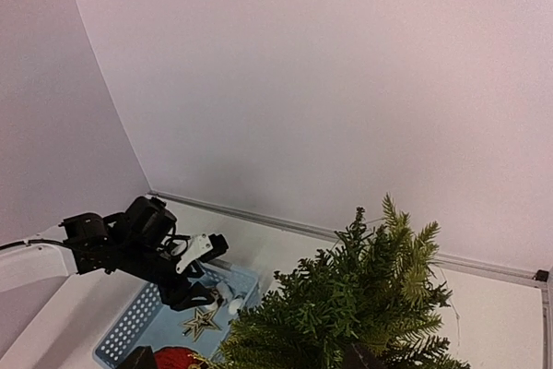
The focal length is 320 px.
**Of the gripper's left or right sides in the wrist camera view, which one has the tree?**
right

**Pulling the tree to centre it in the picture: is the leading edge its left or right side?**
left

